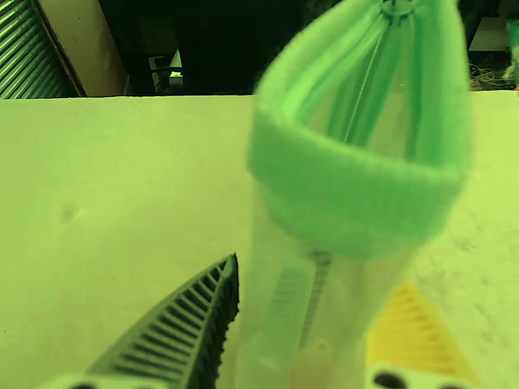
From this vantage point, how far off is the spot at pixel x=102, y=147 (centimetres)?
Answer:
38.3
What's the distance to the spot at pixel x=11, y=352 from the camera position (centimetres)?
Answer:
23.0
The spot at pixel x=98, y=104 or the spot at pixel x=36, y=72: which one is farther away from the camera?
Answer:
spot at pixel x=36, y=72
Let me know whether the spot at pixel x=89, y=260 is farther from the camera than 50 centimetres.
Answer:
No.
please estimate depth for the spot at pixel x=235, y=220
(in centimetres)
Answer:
31.4
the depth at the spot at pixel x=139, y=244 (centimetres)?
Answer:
29.4
